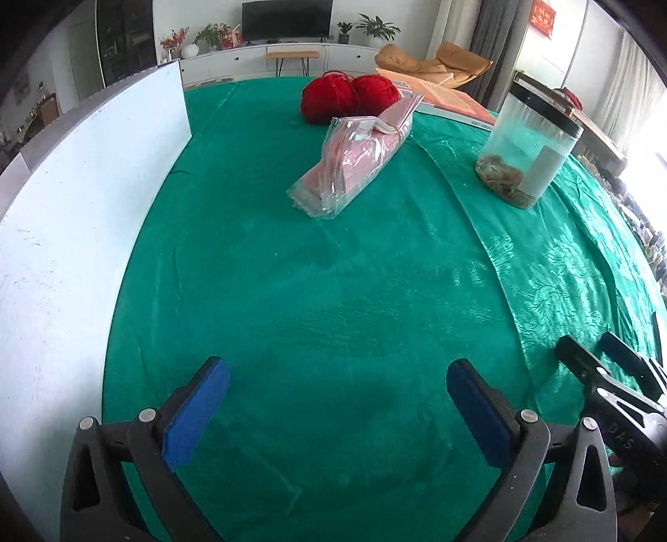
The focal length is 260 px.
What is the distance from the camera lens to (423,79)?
121.4 cm

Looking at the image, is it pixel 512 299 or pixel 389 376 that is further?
pixel 512 299

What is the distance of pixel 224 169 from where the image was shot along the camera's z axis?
0.186 meters

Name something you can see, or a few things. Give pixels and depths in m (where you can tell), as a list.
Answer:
- green tablecloth (334, 292): 0.136 m
- white box wall (74, 234)
- orange book (442, 96): 0.316 m
- black-lidded jar (527, 150): 0.158 m

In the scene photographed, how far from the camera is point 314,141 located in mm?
217

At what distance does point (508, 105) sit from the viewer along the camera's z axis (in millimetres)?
152

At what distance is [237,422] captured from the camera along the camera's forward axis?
9.7 cm

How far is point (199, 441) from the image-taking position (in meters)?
0.089

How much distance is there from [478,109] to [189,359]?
521 mm

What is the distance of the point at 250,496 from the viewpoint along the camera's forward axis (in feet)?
0.260

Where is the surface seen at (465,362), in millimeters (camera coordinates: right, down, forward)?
(55, 33, 97)

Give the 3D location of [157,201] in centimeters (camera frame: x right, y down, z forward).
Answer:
(-14.5, -6.8, 16.2)

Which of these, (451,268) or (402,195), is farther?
(402,195)

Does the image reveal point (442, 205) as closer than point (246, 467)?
No

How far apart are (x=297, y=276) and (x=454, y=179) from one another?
0.586ft

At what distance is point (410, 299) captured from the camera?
0.138 m

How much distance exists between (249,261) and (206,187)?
87 mm

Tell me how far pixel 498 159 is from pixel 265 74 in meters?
2.609
